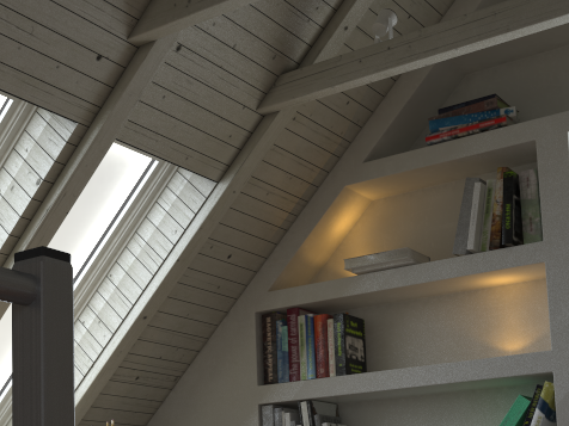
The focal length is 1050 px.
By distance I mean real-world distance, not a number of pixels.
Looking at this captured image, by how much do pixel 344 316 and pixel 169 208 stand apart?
2.32 feet

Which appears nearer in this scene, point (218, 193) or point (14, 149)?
point (14, 149)

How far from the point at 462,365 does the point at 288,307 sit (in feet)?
2.25

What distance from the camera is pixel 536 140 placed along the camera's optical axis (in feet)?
11.0

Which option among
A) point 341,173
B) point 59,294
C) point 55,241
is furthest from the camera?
point 341,173

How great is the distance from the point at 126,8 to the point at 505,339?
63.7 inches

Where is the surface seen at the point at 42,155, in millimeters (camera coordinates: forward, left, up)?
(2878, 659, 157)

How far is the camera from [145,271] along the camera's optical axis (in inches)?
135

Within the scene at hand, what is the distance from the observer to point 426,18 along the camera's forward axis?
3.57 metres

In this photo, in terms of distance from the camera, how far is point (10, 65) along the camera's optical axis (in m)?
2.58

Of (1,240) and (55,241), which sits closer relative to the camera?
(1,240)

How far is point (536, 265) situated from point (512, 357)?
288 millimetres

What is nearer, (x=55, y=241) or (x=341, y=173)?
(x=55, y=241)

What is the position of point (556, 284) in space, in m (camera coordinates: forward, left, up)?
(3.21, -0.80, -0.22)

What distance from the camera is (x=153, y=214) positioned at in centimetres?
346

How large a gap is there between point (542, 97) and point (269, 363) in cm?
125

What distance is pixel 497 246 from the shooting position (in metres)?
3.35

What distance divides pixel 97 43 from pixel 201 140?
56cm

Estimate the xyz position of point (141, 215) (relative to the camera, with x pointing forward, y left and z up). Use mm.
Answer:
(3480, 470, -7)

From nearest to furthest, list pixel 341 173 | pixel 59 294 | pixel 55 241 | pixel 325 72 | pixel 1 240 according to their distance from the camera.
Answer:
pixel 59 294 < pixel 1 240 < pixel 325 72 < pixel 55 241 < pixel 341 173

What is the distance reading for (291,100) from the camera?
3.22 m

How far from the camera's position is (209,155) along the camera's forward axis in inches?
128

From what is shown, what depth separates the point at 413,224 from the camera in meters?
3.73
